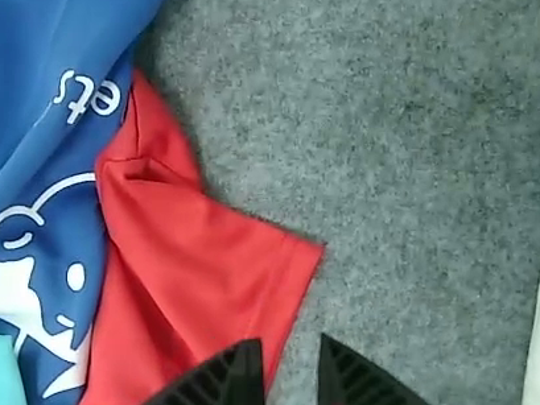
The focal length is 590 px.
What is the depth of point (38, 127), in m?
0.22
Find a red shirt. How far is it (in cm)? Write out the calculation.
Location: (194, 294)
Edge pixels: (108, 263), (309, 281)
Span in pixels = √((309 - 108)² + (281 - 263)²) = 202 px
Physical span ≈ 8.4 cm
Depth = focal length × physical span / span in pixels = 590 × 8.4 / 202 = 24.5 cm
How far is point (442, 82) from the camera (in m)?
0.25
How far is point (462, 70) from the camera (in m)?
0.25
